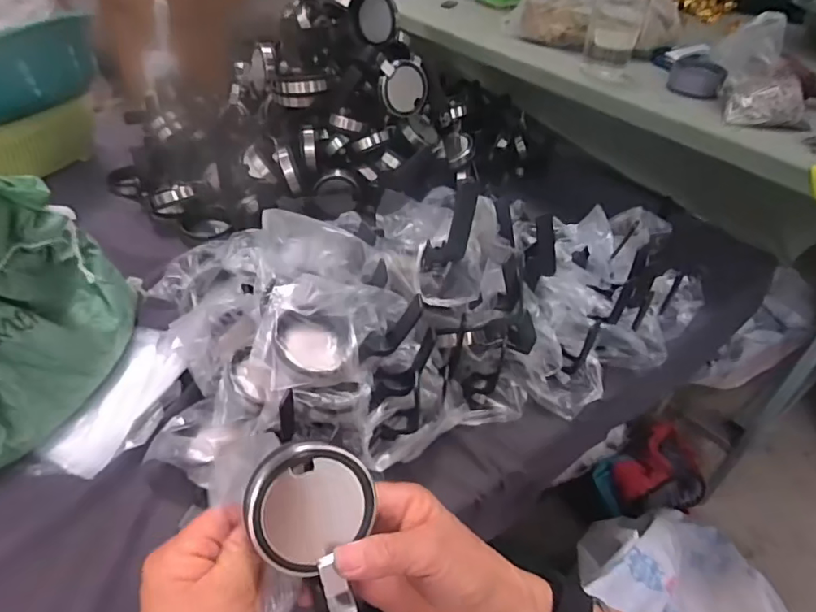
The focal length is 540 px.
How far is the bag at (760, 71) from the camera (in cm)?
65.7
